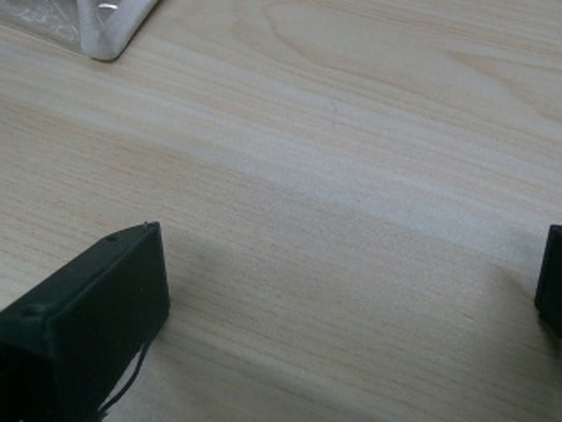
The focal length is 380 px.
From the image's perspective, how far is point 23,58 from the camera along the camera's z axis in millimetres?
143

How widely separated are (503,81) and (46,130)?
5.92 inches

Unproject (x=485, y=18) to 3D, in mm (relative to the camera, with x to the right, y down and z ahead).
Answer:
(76, -72, 135)

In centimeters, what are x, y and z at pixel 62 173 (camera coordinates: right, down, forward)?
(-6.5, -1.1, 12.1)

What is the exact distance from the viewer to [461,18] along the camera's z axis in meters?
0.136

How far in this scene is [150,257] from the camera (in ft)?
0.257

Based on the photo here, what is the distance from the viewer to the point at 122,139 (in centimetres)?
12.4

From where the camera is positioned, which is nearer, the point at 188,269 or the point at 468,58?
the point at 188,269

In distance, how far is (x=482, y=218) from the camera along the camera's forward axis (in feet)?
0.335

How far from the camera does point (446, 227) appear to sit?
0.335 feet

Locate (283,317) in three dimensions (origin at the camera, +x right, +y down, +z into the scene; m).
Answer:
(0.001, 0.027, 0.096)

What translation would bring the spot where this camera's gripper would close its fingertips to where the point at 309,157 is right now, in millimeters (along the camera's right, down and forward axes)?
(-10, -23, 4)

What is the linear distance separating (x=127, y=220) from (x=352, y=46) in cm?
9.4

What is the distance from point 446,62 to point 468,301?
83mm

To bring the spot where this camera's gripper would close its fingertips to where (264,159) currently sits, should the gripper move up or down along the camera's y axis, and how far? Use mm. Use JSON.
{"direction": "up", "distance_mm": 22}

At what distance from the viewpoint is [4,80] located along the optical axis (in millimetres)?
139

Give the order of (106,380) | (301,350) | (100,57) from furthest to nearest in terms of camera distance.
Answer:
(100,57)
(301,350)
(106,380)

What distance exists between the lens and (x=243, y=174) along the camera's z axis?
115 mm

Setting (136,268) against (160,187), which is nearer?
(136,268)

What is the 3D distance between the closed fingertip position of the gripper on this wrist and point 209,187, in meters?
0.042

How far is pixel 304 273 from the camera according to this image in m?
0.100

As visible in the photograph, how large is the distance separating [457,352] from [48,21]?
7.00 inches

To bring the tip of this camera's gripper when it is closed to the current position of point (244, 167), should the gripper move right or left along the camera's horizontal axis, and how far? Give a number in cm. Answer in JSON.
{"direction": "left", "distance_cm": 3.0}

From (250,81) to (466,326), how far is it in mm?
100

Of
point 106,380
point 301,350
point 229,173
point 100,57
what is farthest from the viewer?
point 100,57

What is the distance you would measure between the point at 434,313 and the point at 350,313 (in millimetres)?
21

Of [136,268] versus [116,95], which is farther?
[116,95]
